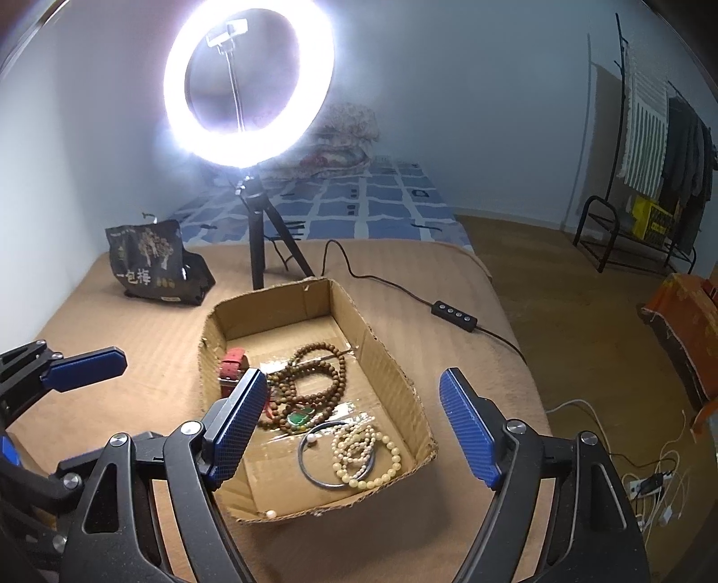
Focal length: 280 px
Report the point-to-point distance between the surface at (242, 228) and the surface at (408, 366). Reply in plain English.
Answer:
The direct distance between the surface at (242, 228) and the surface at (408, 366) works out to 22 inches.
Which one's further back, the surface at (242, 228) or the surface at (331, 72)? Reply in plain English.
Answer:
Between the surface at (242, 228) and the surface at (331, 72), the one lying at greater depth is the surface at (242, 228).
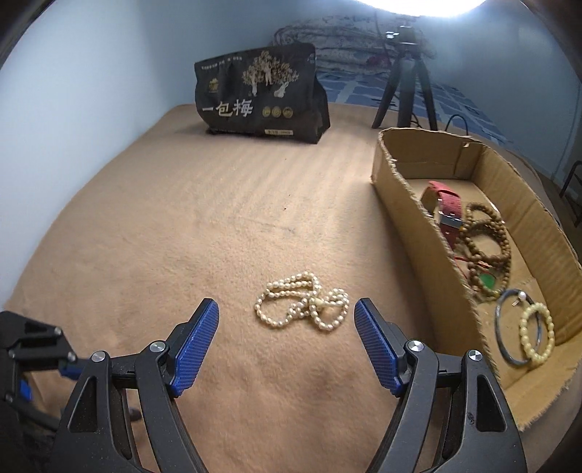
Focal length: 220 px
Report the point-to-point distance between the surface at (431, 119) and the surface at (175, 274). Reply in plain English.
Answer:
The direct distance between the surface at (431, 119) and the surface at (175, 274) works out to 15 inches.
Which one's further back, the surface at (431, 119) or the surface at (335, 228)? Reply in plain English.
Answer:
Between the surface at (431, 119) and the surface at (335, 228), the one lying at greater depth is the surface at (431, 119).
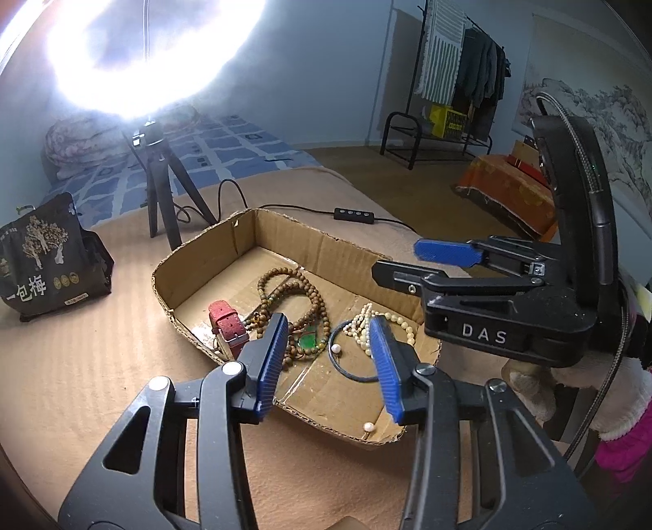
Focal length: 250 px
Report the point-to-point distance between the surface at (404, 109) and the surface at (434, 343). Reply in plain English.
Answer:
The direct distance between the surface at (404, 109) and the surface at (434, 343) works out to 92 inches.
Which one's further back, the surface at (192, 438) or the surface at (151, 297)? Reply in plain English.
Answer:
Between the surface at (192, 438) and the surface at (151, 297), the one lying at greater depth is the surface at (151, 297).
